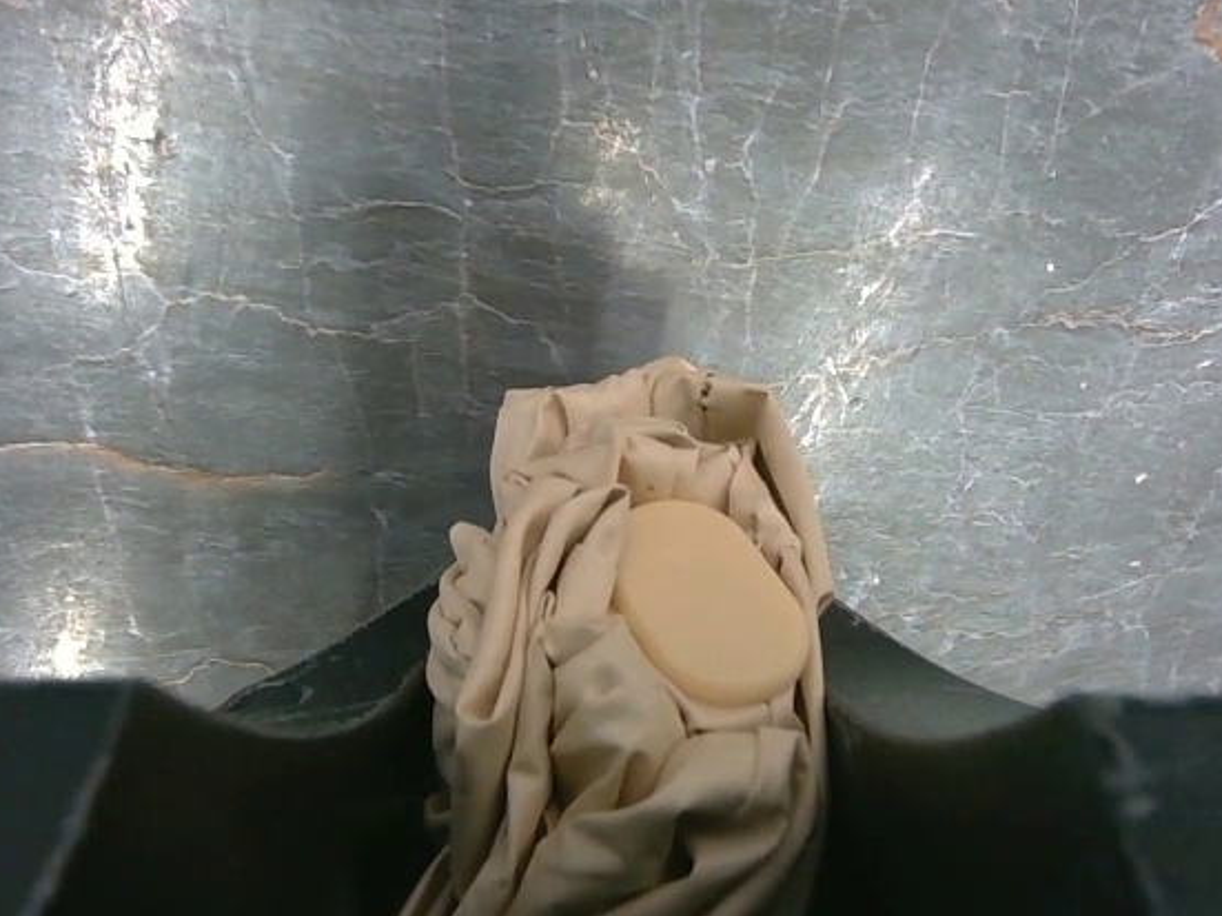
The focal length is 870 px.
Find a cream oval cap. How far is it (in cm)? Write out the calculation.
Position in the image: (715, 617)
Edge pixels: (633, 513), (774, 695)
Span in the image = √((774 - 633)² + (695 - 513)²) = 230 px
Physical span ≈ 2.4 cm
Depth = focal length × physical span / span in the image = 870 × 2.4 / 230 = 9.1 cm
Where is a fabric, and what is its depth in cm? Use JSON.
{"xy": [615, 812], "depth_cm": 7.5}
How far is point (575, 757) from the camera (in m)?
0.078
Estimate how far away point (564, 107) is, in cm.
12.0
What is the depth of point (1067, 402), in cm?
17.1
